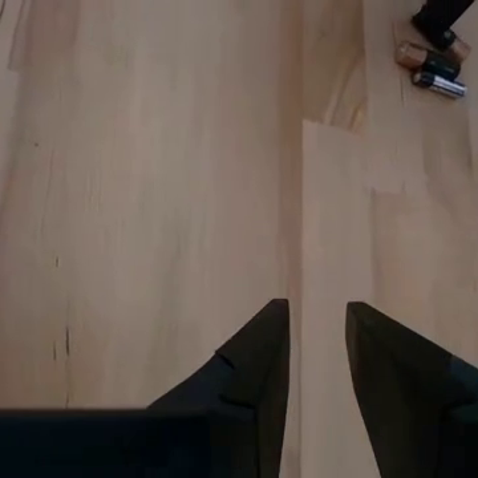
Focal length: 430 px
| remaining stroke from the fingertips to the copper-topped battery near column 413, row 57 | 8.4 inches |
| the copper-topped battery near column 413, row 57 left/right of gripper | Right |
